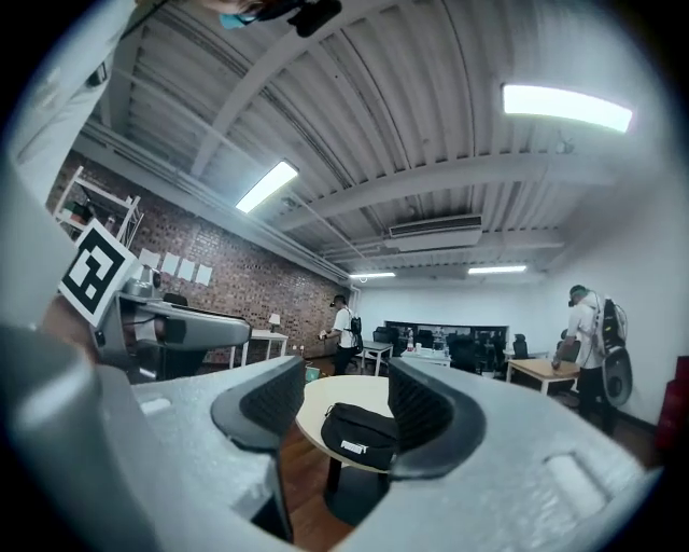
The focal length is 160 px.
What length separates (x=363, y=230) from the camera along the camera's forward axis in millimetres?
3144

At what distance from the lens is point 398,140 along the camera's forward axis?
4.426 feet

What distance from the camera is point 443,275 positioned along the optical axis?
3.95 m

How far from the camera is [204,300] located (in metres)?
2.13

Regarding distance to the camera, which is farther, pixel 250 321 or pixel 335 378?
pixel 250 321

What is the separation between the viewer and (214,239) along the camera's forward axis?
2.30m

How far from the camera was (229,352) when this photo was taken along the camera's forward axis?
2.41 meters

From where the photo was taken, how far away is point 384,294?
5.18m

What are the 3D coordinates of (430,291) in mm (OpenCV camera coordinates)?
(2450, 402, 4427)

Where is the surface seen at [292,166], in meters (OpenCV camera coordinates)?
(-0.469, -0.972, 1.223)

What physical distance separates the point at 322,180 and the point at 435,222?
5.788ft

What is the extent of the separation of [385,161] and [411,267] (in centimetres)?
339.3

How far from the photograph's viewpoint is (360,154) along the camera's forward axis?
1626 mm

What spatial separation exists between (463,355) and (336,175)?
3.68 meters

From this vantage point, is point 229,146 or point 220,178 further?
point 220,178

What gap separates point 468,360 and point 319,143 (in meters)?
4.06

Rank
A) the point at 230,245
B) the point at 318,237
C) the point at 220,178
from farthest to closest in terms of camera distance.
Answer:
1. the point at 318,237
2. the point at 230,245
3. the point at 220,178

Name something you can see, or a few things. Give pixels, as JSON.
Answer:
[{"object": "bag", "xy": [362, 431]}]
